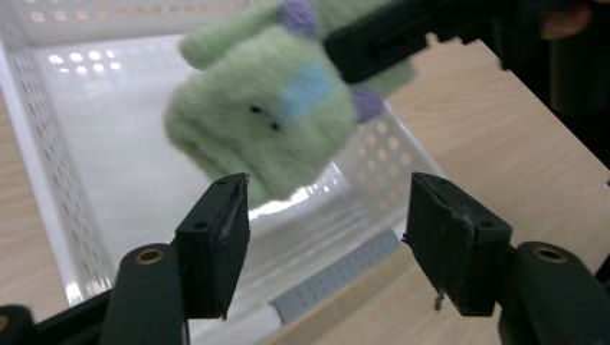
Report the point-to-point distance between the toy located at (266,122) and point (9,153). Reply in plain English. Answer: The real-world distance between the toy located at (266,122) and point (9,153) is approximately 201 mm.
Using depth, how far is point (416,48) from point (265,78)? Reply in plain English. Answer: Point (416,48) and point (265,78) sit about 66 mm from each other.
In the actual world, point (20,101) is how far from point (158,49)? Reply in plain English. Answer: In the real scene, point (20,101) and point (158,49) are separated by 170 mm, point to point.
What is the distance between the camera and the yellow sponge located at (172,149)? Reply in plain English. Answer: I can't tell, because I don't see any yellow sponge.
